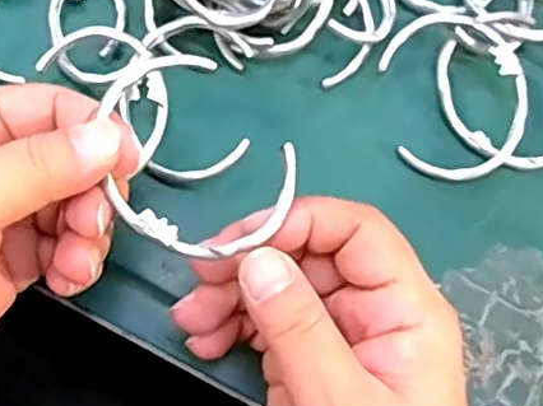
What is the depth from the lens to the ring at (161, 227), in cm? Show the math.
Opposite edges: (197, 57), (197, 261)
Physical span across the view ≈ 6.5 cm
Apparent span = 261 − 57 = 204 px
Focal length ≈ 750 px
Distance = focal length × physical span / apparent span = 750 × 6.5 / 204 = 23.9 cm
